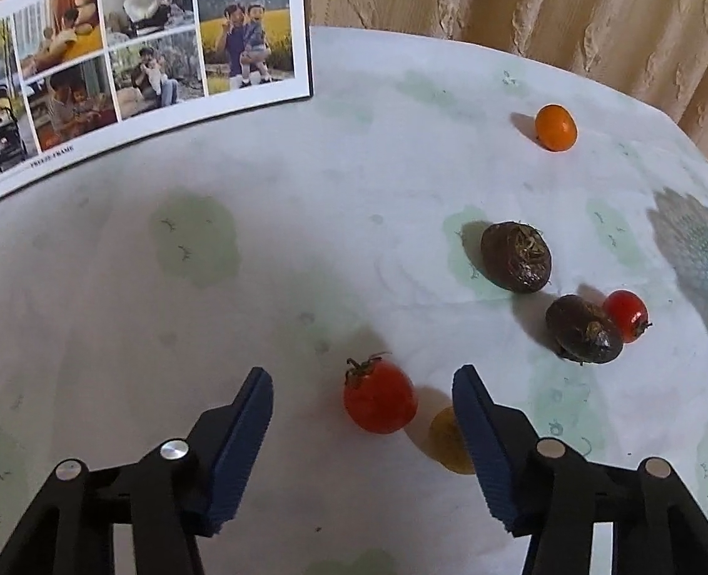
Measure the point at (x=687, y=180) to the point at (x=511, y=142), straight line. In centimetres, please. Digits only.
27.1

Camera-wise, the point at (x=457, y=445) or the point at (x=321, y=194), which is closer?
point at (x=457, y=445)

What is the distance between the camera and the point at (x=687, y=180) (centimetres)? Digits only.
31.2

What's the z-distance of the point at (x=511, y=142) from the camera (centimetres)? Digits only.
27.3

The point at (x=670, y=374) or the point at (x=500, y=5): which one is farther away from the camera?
point at (x=500, y=5)

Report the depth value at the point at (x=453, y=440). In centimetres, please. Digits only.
12.5

